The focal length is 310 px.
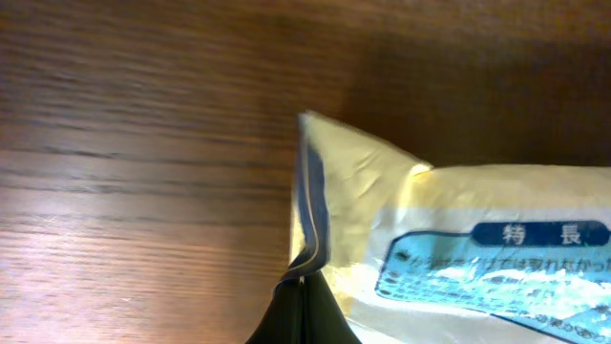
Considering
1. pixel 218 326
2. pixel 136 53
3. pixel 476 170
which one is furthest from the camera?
pixel 218 326

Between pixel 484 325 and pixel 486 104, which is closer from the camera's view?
pixel 486 104

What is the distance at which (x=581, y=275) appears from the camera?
0.092 metres

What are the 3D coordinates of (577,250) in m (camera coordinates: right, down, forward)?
(0.078, 0.022, 0.088)

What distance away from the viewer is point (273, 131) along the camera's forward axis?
8.5 cm

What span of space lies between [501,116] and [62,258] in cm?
14.2

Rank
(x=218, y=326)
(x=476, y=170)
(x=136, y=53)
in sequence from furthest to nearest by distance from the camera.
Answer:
(x=218, y=326) > (x=476, y=170) > (x=136, y=53)

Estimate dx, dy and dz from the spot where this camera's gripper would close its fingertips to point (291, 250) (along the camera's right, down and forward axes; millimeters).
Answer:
(-4, -7, 10)

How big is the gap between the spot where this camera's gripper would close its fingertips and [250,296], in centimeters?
3.0

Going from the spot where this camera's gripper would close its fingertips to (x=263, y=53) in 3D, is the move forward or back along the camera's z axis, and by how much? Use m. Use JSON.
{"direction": "back", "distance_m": 0.019}

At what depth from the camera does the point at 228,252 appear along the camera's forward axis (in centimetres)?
10.3

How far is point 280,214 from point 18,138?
72 millimetres

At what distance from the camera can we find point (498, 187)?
90mm

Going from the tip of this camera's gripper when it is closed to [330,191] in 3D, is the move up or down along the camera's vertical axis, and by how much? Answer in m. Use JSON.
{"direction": "up", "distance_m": 0.028}

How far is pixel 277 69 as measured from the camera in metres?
0.078

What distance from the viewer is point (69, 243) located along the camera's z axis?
9.6cm

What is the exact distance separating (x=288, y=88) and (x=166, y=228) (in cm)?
5.8

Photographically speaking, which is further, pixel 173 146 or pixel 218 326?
pixel 218 326

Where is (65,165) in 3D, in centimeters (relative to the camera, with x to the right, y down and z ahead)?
(-6.6, -0.2, 8.4)

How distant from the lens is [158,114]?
8.0 cm

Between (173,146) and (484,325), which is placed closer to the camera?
(173,146)

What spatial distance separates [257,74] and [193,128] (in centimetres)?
2.3

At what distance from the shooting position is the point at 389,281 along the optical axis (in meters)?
0.099

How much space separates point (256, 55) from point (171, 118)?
0.028 meters

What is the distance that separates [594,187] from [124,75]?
0.430 ft

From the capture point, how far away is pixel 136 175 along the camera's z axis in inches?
3.45

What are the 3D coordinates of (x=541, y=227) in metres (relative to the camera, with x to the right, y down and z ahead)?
(0.067, 0.016, 0.088)
